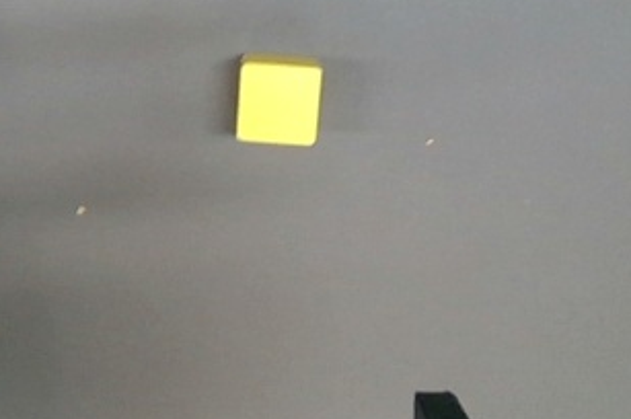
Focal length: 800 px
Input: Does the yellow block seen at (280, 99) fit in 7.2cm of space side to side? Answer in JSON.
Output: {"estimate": true}
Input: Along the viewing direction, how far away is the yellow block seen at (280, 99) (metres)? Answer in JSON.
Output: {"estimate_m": 0.496}
